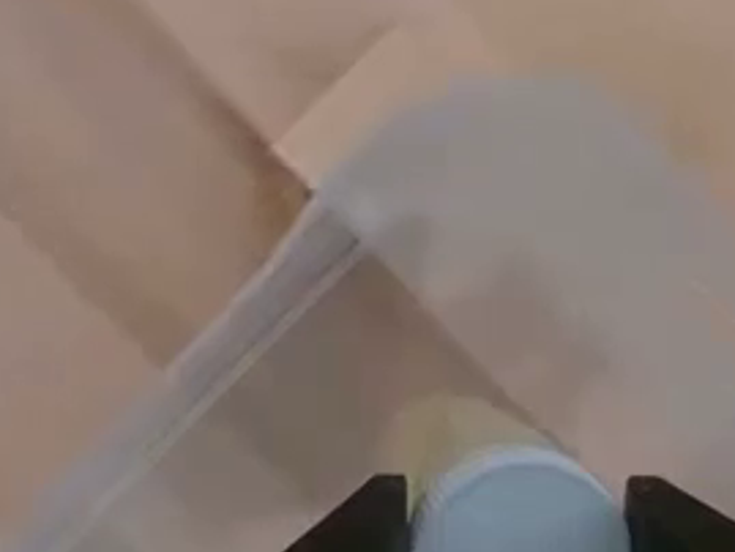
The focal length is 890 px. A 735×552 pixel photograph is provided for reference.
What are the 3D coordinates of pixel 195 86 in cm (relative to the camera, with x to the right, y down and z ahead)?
(-3.3, -3.6, 17.7)

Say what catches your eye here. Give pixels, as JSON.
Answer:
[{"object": "clear bin", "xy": [258, 329]}]

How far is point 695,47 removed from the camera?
17.8cm

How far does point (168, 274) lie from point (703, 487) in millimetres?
121

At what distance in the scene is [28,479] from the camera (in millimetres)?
180

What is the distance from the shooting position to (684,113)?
0.585 ft

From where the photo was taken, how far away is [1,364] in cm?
17.9

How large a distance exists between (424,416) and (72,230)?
7.8cm

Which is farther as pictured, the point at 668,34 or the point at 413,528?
the point at 668,34

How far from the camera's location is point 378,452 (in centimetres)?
18.0

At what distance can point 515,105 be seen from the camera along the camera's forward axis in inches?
7.01

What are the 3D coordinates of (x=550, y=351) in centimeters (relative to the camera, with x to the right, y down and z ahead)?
(3.8, 1.6, 18.0)

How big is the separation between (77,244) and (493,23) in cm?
9.2

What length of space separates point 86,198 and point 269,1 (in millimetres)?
52

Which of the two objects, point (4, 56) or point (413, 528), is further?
point (4, 56)

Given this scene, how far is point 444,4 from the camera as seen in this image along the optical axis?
17.7 centimetres

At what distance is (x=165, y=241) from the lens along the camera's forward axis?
0.584 feet
